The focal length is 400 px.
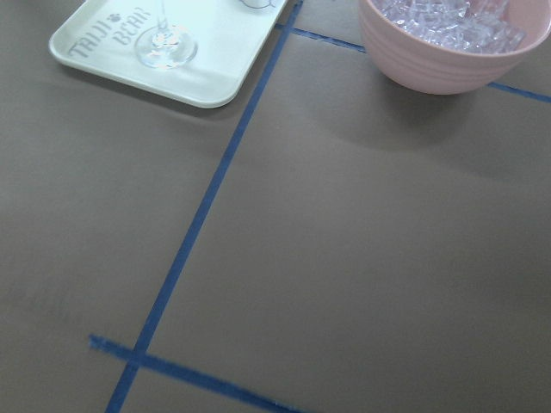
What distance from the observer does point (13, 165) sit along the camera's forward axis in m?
0.376

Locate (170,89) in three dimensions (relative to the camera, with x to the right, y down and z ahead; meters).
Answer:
(-0.114, -0.128, 0.430)

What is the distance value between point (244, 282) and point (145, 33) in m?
0.325

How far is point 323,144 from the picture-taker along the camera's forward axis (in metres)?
0.415

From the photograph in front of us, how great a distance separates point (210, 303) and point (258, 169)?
0.139 meters

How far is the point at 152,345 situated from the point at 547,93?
0.513 metres

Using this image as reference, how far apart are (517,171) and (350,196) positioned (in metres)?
0.184

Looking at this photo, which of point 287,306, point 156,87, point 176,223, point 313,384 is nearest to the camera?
point 313,384

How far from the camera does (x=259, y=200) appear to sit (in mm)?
378

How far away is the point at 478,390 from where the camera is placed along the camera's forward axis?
311 mm

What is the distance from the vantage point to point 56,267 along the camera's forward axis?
0.332 m

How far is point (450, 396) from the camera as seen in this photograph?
0.307 metres

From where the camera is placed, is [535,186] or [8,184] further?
[535,186]

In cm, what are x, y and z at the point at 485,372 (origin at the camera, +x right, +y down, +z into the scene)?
(16.6, 13.1, 31.7)

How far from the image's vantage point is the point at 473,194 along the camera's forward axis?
1.310ft

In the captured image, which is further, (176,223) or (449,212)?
(449,212)

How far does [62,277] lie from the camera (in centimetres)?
32.8

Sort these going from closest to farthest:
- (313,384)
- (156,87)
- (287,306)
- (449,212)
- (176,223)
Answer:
(313,384), (287,306), (176,223), (449,212), (156,87)

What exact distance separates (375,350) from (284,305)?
0.081m

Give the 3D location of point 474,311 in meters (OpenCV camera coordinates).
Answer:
(0.170, 0.087, 0.341)

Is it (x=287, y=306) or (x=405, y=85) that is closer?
(x=287, y=306)

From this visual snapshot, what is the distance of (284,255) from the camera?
35.3cm

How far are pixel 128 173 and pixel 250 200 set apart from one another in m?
0.119
